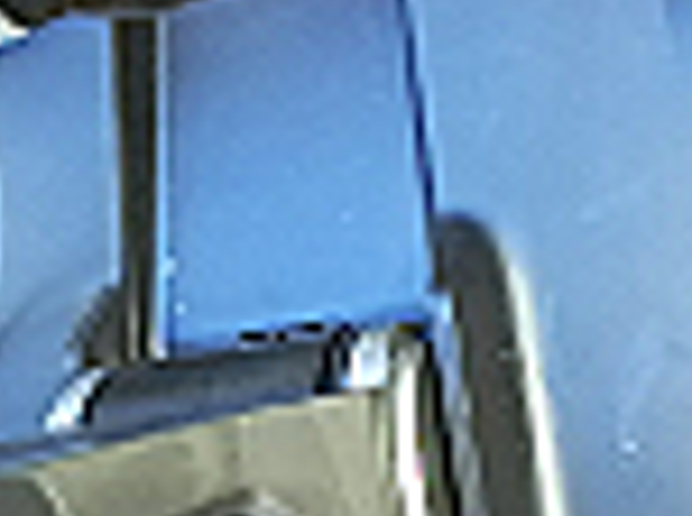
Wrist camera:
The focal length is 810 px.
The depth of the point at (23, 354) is 50.2 cm.
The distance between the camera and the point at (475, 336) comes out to 40.7 cm.
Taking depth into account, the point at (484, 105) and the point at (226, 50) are 20.0 cm apart.
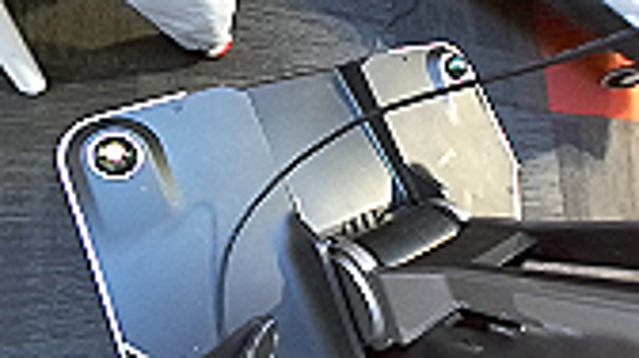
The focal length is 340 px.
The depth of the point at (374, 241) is 39.6 cm.
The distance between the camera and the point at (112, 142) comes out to 36.8 cm.
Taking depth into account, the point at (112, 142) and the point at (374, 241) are 31.1 cm apart.
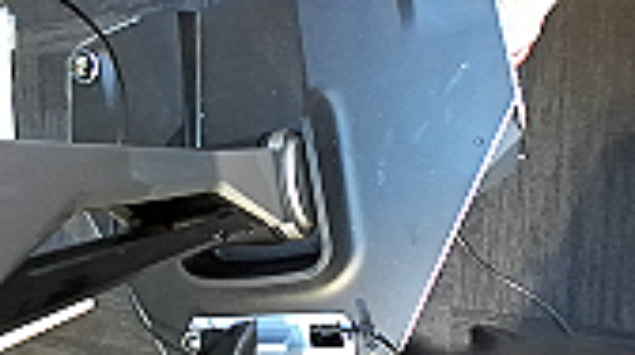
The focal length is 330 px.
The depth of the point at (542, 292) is 66.1 cm.
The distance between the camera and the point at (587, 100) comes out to 64.6 cm.
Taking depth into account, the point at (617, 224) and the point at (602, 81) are 28.0 cm apart.
